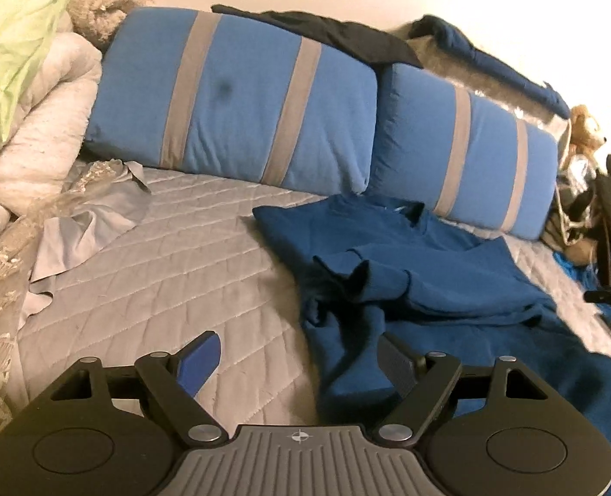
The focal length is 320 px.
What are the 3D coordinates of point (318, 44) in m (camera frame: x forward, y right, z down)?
(0.542, 0.027, -0.400)

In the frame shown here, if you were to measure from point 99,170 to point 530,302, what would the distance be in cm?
70.2

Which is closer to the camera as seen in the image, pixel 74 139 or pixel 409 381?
pixel 409 381

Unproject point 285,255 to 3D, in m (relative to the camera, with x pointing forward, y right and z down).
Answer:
(0.385, -0.024, 0.009)

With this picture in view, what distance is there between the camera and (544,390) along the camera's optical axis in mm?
64

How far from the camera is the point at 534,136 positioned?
65.8cm

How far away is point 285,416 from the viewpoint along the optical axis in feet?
0.706

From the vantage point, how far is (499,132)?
0.636 meters

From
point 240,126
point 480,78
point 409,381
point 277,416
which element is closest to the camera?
point 409,381

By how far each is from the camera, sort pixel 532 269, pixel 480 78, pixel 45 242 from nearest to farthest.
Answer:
pixel 45 242
pixel 532 269
pixel 480 78

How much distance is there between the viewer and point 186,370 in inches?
3.72

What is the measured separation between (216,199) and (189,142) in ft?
0.386

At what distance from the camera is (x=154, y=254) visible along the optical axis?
1.131 ft

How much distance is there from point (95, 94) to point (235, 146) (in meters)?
0.273

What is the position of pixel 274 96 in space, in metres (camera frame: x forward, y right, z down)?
(0.528, -0.053, -0.269)

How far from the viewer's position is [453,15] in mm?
730

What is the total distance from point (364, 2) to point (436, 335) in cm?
90.8

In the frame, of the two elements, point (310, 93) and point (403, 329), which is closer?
point (403, 329)

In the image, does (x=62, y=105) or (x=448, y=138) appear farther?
(x=448, y=138)

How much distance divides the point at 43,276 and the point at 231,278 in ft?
0.680

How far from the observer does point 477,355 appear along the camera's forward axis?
0.980 feet

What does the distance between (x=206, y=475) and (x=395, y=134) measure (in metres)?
0.659

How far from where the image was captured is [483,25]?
73.2 centimetres
